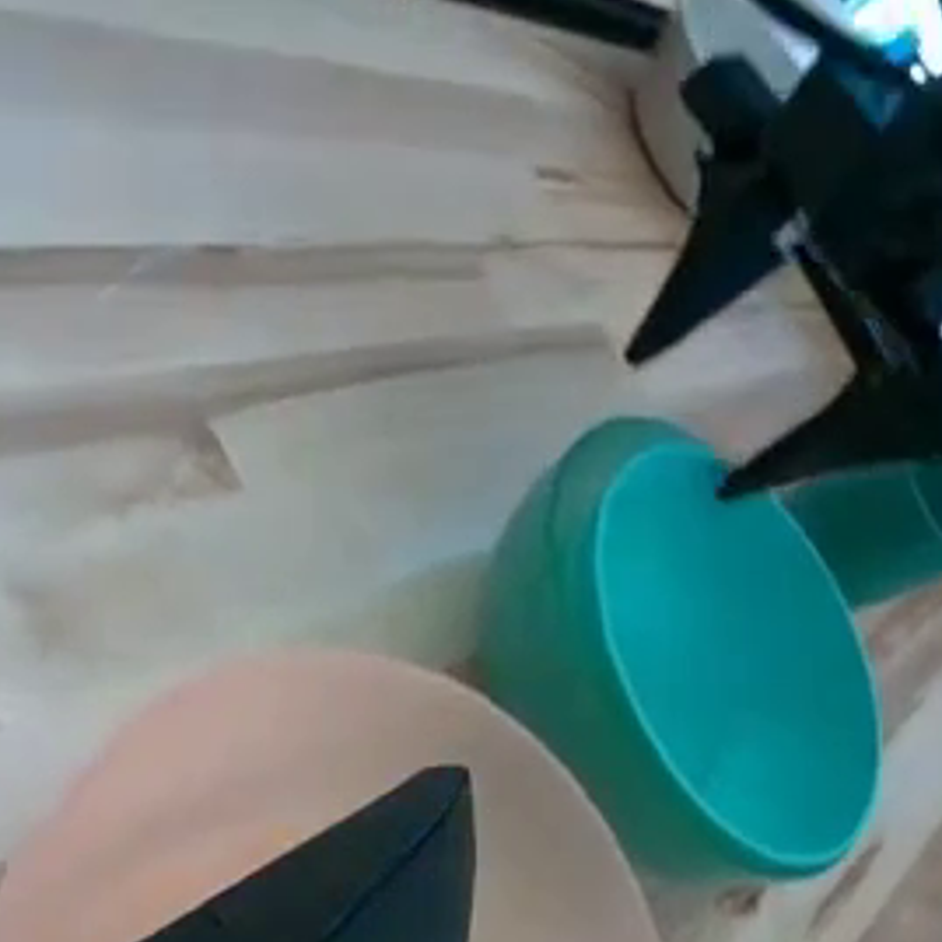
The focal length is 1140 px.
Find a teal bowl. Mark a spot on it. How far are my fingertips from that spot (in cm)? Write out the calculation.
Where the fingertips would meet: at (717, 823), depth ≈ 11.0 cm
Teal bowl: at (667, 642), depth ≈ 44.2 cm
Forward = object depth - fingertip depth = 44.2 - 11.0 = 33.2 cm
Right of the fingertips ≈ 1.1 cm
Down from the fingertips ≈ -1.2 cm
Distance = sqrt(forward^2 + right^2 + down^2) = sqrt(33.2^2 + 1.1^2 + (-1.2)^2) = 33.2 cm
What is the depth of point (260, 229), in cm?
40.7
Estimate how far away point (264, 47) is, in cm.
44.8
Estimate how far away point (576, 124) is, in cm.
61.6
